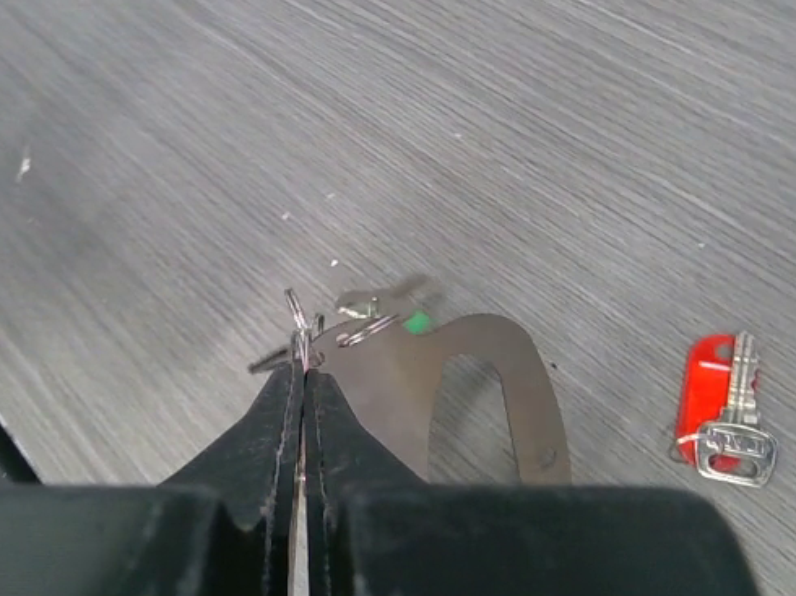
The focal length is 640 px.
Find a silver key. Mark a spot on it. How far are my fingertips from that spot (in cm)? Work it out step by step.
Where the fingertips would meet: pixel (302, 385), depth ≈ 14.9 cm
Silver key: pixel (736, 437), depth ≈ 21.9 cm
Forward = object depth − fingertip depth = 21.9 − 14.9 = 7.0 cm
Right of the fingertips ≈ 15.0 cm
Down from the fingertips ≈ 2.7 cm
Straight-line distance = √(forward² + right² + down²) = √(7.0² + 15.0² + 2.7²) = 16.8 cm
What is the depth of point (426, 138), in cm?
28.6
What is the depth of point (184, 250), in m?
0.31
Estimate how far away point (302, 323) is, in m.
0.28
